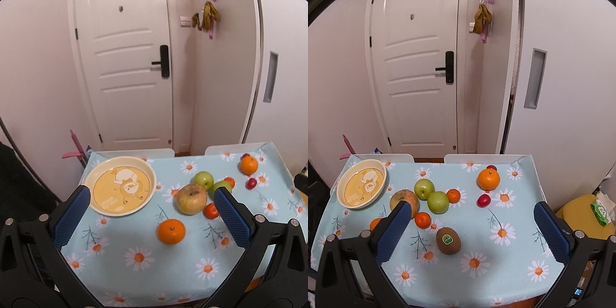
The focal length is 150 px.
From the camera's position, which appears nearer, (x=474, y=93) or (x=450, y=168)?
(x=450, y=168)

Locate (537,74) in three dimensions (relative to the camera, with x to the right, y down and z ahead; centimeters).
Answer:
(21.7, -24.3, 34.2)

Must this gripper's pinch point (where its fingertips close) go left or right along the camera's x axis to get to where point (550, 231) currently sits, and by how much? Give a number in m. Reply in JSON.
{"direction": "right", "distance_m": 0.047}

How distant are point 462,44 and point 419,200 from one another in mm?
1093

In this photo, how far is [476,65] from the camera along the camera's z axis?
0.993 metres

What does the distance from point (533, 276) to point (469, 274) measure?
0.138m

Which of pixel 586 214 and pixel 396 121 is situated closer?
pixel 586 214

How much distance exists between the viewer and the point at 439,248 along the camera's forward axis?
243mm

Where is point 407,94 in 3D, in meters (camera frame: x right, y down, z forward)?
(-0.492, -0.527, 1.152)

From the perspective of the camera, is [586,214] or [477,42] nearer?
[586,214]

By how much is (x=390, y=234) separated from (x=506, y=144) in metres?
0.495

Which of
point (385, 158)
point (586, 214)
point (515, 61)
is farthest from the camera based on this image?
point (586, 214)

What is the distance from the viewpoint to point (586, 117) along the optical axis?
1.347 feet

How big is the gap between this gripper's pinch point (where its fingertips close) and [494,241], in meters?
0.219

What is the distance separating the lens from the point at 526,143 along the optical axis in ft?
1.662

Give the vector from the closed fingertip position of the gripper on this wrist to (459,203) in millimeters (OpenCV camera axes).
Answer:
(-16, 83, 233)

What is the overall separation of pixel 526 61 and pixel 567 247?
434mm

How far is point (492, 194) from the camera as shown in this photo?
37.8cm

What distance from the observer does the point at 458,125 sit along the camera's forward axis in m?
1.349

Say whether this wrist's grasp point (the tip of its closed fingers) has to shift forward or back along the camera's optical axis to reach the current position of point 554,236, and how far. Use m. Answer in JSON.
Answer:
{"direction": "back", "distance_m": 0.063}

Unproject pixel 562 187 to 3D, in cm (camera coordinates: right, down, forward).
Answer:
(59.5, 19.4, 69.5)

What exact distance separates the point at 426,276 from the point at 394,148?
153.0 cm

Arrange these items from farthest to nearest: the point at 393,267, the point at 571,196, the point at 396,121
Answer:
the point at 396,121 > the point at 571,196 > the point at 393,267

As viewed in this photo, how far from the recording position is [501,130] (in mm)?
475

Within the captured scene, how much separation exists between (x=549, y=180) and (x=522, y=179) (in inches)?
14.29

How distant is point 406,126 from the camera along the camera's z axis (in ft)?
4.445

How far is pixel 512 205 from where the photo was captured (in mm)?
347
